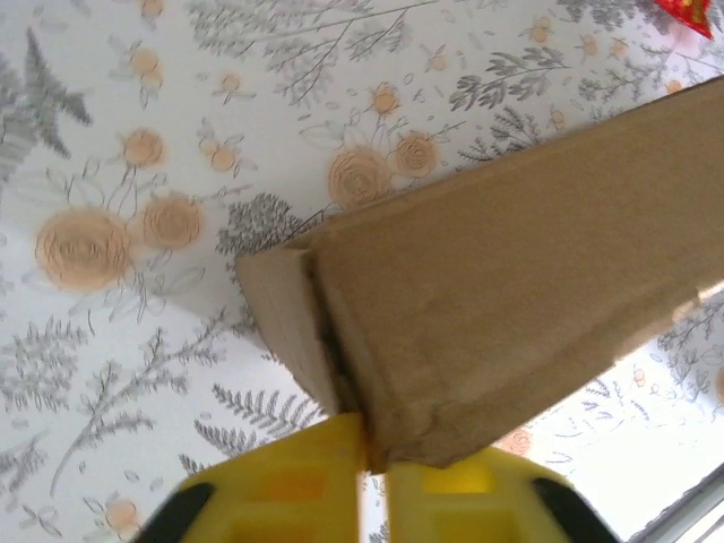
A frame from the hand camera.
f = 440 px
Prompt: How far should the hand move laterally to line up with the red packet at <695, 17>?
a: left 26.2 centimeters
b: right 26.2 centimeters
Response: b

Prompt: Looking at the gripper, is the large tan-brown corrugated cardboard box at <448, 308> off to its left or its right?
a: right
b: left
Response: a

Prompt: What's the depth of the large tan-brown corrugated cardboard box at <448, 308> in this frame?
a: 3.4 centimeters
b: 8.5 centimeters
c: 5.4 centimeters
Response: b

